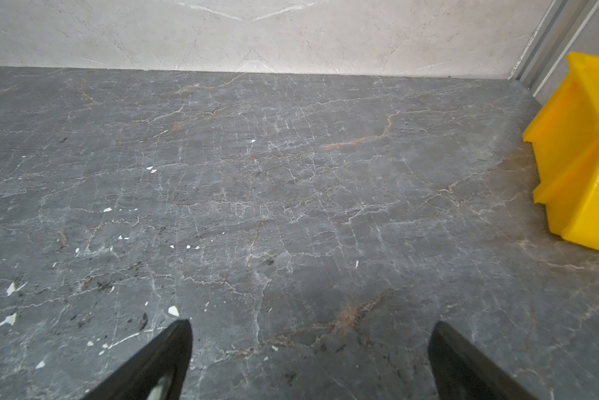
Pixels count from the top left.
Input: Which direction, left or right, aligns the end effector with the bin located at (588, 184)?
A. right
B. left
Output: A. right
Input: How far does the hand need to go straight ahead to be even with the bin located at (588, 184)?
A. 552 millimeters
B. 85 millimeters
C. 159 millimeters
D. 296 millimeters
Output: B. 85 millimeters
